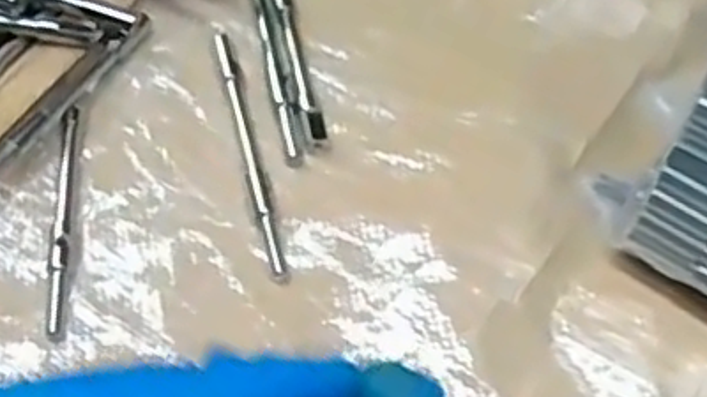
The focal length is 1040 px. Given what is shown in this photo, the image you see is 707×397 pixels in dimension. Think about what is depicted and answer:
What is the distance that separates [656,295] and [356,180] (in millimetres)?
116

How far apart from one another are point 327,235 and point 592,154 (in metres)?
0.110

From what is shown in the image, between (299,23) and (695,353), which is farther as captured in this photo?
(299,23)

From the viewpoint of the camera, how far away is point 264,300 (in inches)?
14.85

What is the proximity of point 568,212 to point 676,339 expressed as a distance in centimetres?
5.8

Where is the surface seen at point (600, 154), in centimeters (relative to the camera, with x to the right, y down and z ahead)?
(9.5, -1.7, 41.9)

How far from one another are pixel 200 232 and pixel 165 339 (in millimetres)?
47

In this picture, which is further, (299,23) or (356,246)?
(299,23)

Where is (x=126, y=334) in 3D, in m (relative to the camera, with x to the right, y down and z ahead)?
(-0.082, 0.049, 0.367)

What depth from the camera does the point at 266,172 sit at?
406 millimetres

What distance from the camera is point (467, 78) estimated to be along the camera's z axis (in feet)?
1.394

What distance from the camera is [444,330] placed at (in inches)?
14.58

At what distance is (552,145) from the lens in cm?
41.7

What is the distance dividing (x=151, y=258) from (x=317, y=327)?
68 mm

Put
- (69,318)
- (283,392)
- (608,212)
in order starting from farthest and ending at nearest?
(608,212)
(69,318)
(283,392)

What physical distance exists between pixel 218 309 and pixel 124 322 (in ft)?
0.113

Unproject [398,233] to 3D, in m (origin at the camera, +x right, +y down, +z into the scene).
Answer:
(0.016, 0.013, 0.390)

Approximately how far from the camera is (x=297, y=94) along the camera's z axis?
1.383ft

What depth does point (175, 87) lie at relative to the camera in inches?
16.79

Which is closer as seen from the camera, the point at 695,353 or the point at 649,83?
the point at 695,353

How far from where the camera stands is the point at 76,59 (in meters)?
0.416

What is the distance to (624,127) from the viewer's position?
425mm

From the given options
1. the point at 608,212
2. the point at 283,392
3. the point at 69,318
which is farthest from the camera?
the point at 608,212
